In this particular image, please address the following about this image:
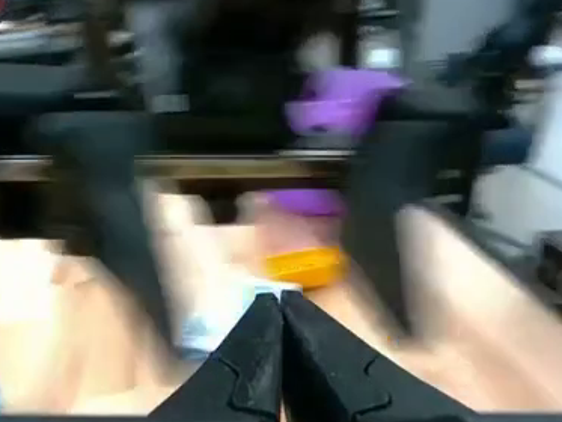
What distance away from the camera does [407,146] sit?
0.182 m

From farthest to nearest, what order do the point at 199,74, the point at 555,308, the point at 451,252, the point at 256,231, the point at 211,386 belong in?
the point at 256,231, the point at 451,252, the point at 555,308, the point at 199,74, the point at 211,386

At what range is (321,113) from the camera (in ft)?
1.581

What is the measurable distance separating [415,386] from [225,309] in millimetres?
343

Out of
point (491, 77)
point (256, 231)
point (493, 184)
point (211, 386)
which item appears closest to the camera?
point (211, 386)

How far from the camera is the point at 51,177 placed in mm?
145

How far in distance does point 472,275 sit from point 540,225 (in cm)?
219.0

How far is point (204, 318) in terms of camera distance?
388 mm

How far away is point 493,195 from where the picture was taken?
8.848 ft

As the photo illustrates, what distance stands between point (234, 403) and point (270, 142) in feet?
0.428

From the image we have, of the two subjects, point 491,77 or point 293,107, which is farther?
point 491,77

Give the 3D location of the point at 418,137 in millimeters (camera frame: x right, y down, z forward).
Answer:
(50, -27, 185)

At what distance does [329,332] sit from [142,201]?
0.260 feet

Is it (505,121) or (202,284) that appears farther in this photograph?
(505,121)

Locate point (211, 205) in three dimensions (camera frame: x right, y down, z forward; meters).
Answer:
(-0.028, -0.002, 0.194)

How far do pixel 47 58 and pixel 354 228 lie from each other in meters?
1.092

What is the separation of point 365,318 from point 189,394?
347 mm

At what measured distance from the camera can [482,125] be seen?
0.829m

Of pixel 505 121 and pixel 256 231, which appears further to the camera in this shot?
pixel 505 121

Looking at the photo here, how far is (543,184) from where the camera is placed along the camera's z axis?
2805mm

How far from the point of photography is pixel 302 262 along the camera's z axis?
43.0 centimetres

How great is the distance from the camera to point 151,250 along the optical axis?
13.5cm

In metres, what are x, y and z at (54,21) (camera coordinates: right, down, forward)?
(-0.607, -0.508, 1.266)
